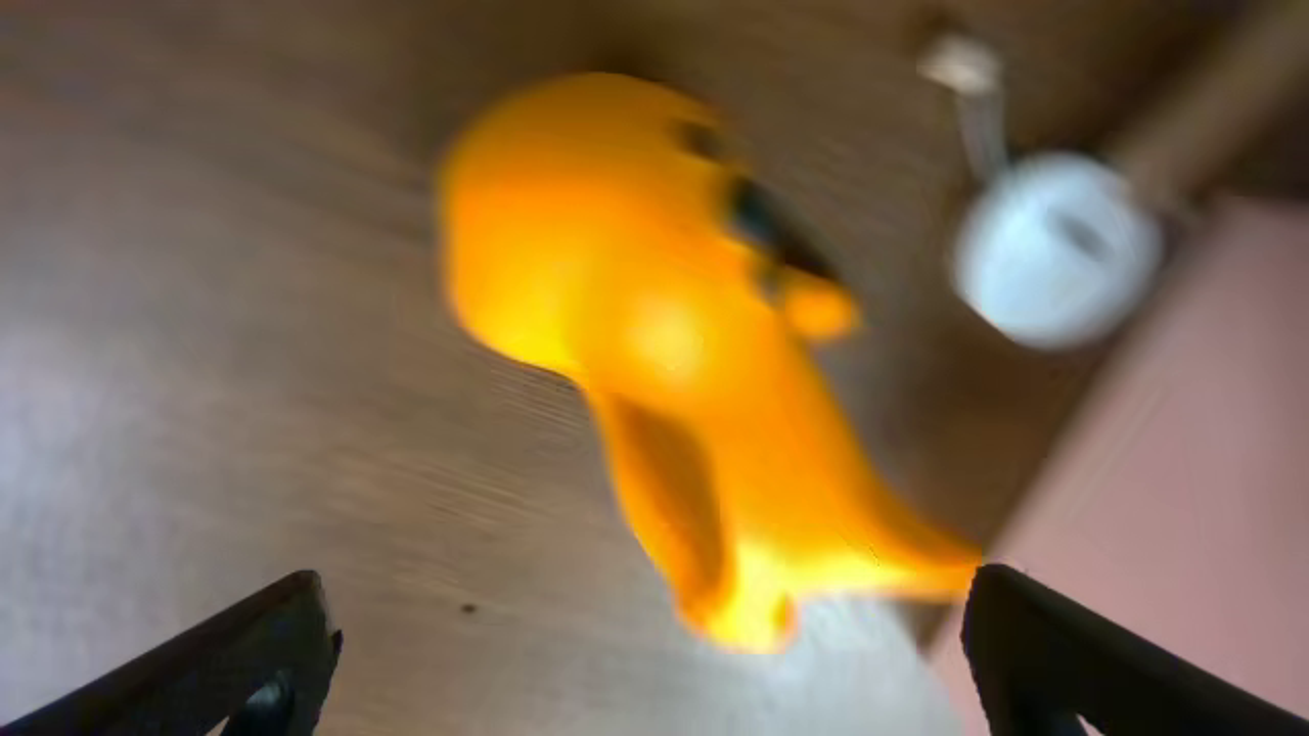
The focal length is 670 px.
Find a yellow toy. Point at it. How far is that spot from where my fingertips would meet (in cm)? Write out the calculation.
Where the fingertips would meet: at (650, 604), depth ≈ 9.5 cm
Yellow toy: at (610, 285), depth ≈ 12.4 cm
Ahead = object depth - fingertip depth = 12.4 - 9.5 = 2.9 cm
Right of the fingertips ≈ -0.8 cm
Down from the fingertips ≈ -4.9 cm
Distance = √(ahead² + right² + down²) = √(2.9² + (-0.8)² + (-4.9)²) = 5.7 cm
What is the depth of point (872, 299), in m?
0.197
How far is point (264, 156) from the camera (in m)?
0.164
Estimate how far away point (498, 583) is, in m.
0.218
